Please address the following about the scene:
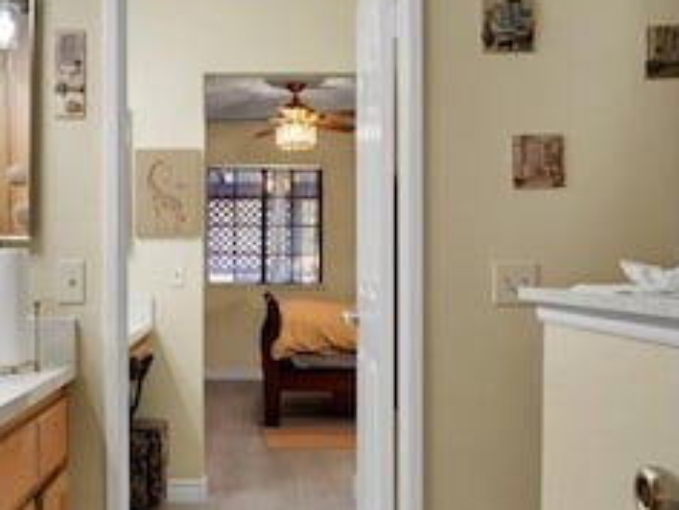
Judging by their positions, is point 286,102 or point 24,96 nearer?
point 24,96

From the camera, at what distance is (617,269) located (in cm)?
263

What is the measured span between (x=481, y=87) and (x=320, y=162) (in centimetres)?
693

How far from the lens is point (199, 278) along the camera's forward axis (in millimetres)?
4445

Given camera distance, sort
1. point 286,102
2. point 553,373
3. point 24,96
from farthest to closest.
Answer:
point 286,102
point 24,96
point 553,373

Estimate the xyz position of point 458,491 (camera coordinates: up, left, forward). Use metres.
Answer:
(-0.67, -0.32, 2.55)

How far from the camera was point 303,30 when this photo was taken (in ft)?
14.5

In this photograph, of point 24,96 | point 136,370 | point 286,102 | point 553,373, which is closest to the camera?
point 553,373

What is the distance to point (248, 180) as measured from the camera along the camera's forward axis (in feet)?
30.7

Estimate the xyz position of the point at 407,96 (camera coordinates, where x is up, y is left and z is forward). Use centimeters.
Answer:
(44, -18, 253)

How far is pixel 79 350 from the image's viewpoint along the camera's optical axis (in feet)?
7.98

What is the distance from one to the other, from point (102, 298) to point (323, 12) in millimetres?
2457

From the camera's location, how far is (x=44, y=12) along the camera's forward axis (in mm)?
2414

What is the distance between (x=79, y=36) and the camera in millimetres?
2427

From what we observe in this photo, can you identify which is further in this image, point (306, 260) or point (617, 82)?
point (306, 260)

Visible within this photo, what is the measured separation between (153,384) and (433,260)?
2.24m

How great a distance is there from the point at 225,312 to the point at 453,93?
6914 mm

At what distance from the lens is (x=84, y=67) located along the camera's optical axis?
2427 millimetres

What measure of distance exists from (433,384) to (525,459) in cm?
33

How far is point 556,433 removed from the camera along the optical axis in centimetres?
150

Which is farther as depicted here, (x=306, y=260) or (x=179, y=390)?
(x=306, y=260)

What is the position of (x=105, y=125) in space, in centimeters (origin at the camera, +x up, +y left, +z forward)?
(37, 67, 243)

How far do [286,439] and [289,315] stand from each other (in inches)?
45.0
